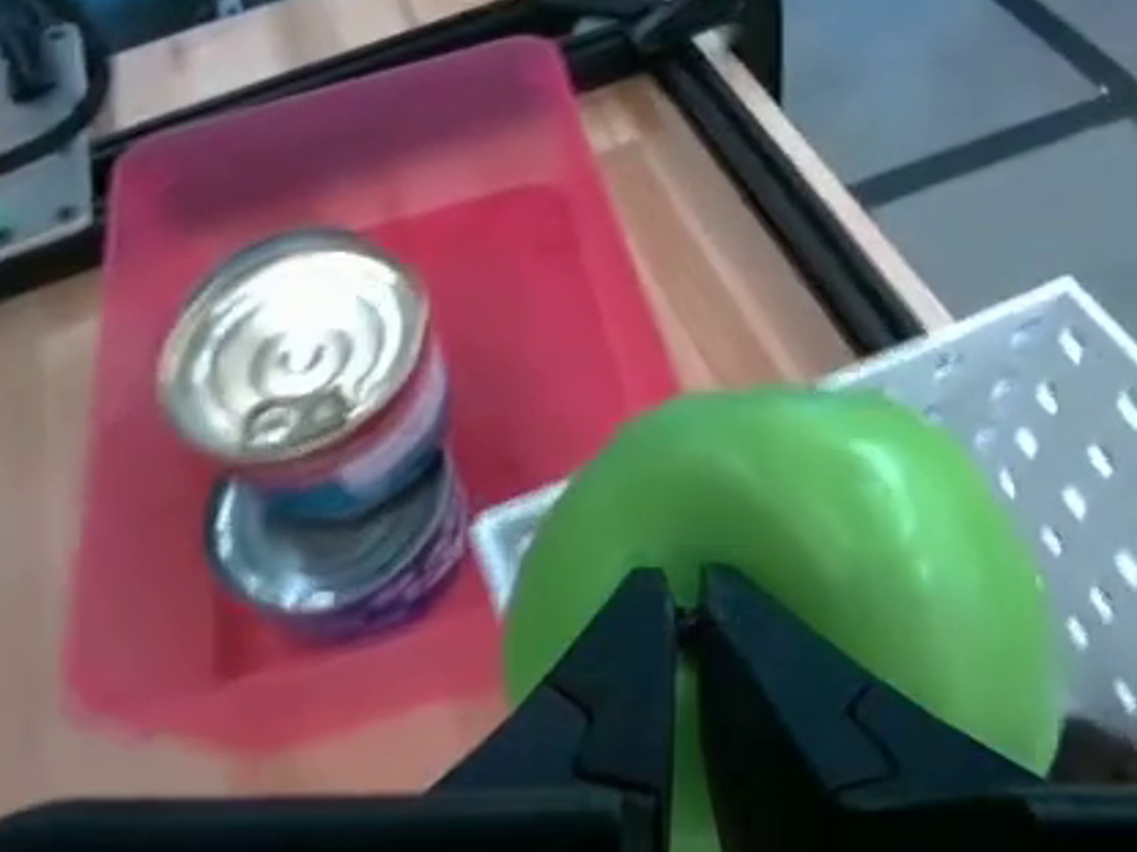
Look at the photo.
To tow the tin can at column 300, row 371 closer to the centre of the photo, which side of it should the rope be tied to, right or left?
Right
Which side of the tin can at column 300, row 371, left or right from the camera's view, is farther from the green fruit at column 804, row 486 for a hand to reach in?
Left
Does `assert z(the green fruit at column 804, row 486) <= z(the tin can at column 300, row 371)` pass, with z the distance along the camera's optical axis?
Yes
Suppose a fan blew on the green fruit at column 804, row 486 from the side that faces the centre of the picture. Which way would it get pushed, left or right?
Right
